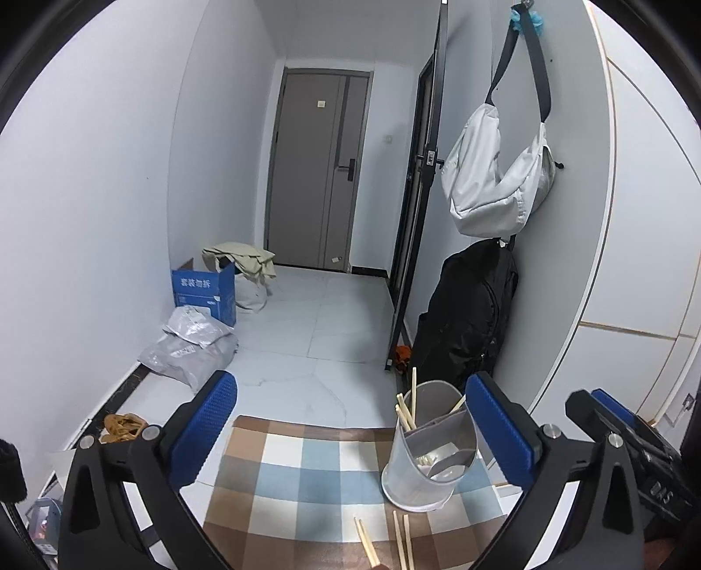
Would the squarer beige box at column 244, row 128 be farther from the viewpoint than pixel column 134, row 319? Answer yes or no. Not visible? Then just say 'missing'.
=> missing
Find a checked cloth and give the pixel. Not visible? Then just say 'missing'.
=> column 306, row 478
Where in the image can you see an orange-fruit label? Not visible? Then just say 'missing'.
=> missing
